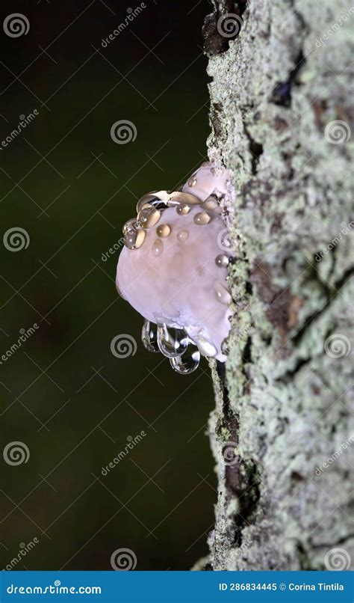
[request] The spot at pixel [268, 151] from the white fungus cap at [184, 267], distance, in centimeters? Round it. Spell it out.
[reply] Three centimetres.
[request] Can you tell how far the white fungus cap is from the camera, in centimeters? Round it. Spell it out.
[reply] Twenty-one centimetres.
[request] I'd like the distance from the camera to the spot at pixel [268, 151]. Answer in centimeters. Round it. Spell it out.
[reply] Nineteen centimetres.
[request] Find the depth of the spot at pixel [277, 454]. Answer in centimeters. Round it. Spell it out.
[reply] Nineteen centimetres.
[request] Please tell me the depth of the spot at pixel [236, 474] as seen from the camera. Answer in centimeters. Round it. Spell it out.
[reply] Twenty-one centimetres.
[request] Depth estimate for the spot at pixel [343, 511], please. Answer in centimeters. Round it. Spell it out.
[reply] Nineteen centimetres.
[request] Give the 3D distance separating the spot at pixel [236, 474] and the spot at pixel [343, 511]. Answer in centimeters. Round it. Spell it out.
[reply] Three centimetres.
